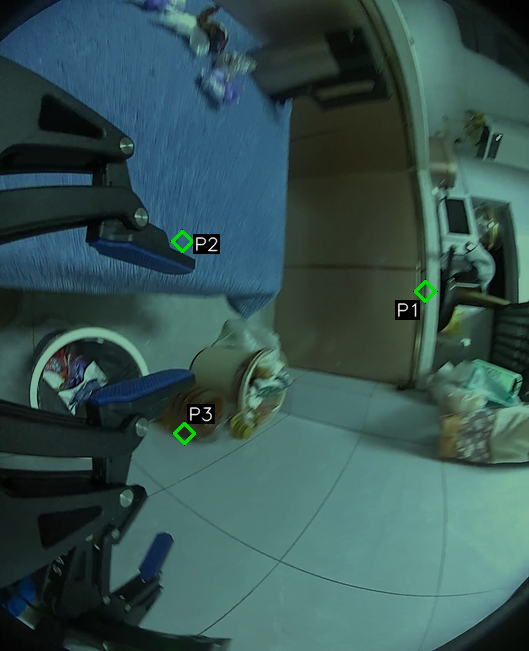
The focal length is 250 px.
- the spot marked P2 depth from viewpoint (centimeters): 25.2
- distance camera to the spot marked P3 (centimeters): 67.4
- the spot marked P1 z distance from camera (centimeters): 78.7
